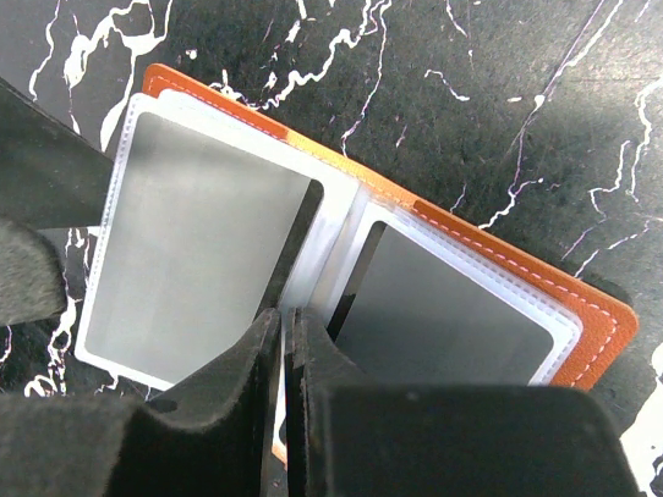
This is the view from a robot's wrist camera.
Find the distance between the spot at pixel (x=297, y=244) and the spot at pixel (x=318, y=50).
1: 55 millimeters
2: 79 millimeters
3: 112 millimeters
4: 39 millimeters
1

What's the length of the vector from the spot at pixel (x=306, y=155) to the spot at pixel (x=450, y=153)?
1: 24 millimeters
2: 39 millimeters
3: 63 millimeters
2

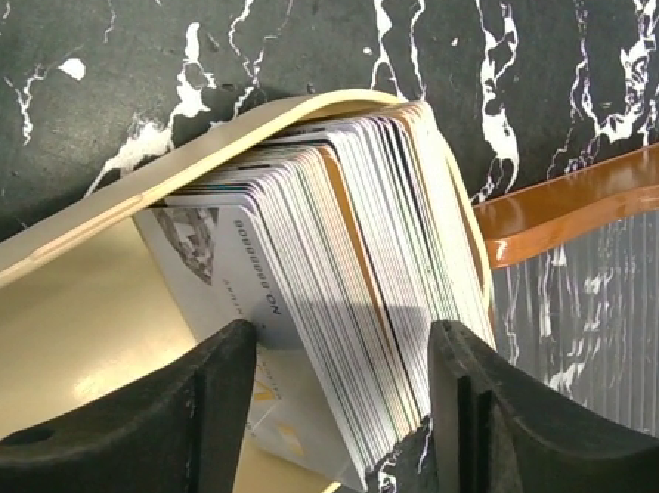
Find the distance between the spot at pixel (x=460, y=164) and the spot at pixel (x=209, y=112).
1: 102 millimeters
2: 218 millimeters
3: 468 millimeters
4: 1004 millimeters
1

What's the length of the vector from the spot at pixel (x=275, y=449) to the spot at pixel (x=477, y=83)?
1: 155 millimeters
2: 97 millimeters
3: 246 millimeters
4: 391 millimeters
1

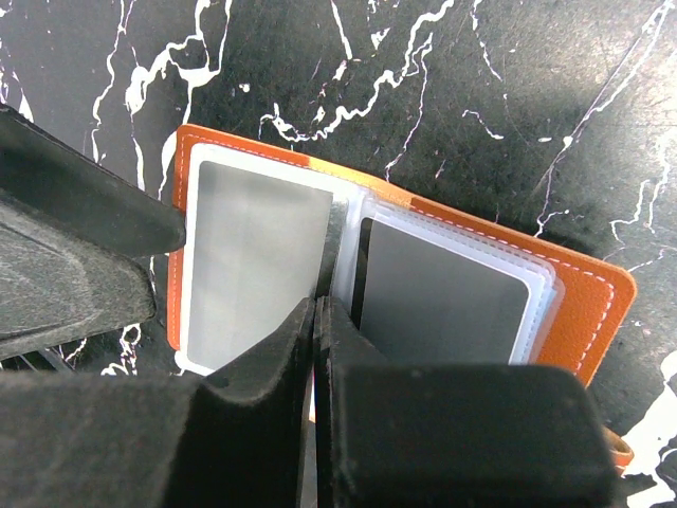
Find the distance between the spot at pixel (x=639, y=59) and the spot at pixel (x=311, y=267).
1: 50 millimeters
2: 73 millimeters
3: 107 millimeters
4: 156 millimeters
3

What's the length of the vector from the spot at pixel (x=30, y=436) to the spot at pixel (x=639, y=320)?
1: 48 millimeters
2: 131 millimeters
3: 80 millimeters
2

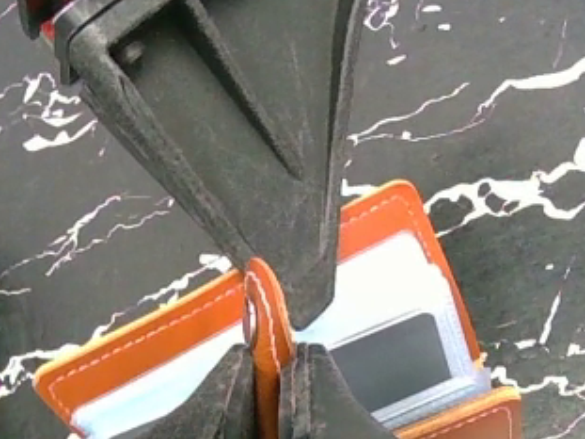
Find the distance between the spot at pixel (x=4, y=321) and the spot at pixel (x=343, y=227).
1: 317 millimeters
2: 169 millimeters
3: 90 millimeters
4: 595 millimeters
2

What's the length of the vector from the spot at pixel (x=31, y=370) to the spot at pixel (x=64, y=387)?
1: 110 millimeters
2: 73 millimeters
1

